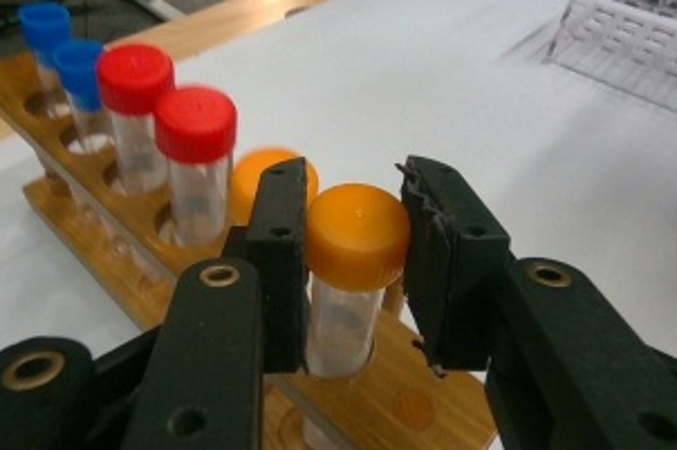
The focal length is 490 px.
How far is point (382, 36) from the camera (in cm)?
43.1
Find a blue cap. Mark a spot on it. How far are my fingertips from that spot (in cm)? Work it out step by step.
Where the fingertips would meet: pixel (354, 212), depth ≈ 11.2 cm
Blue cap: pixel (77, 54), depth ≈ 15.6 cm
Ahead = object depth − fingertip depth = 15.6 − 11.2 = 4.4 cm
Right of the fingertips ≈ -8.5 cm
Down from the fingertips ≈ -4.8 cm
Distance = √(ahead² + right² + down²) = √(4.4² + (-8.5)² + (-4.8)²) = 10.7 cm
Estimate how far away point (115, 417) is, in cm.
6.3
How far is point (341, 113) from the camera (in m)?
0.346
